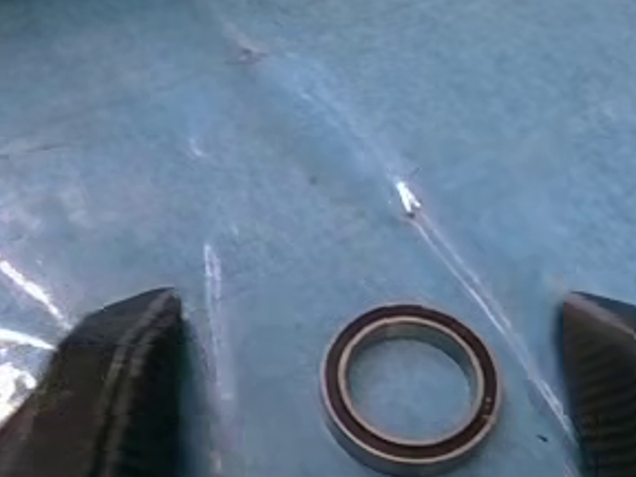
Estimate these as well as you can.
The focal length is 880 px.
1. Is point <160, 29> set back farther from the camera than point <179, 305>?
yes
2. Could you work out the distance between point <3, 314> and point <566, 274> in cm? Just the number.
7.2
3. Along the viewing direction, how far away is point <484, 252> in cm? Just the number.
11.6
4. What's the depth of point <3, 314> in this frame in cm? Just the number.
10.7
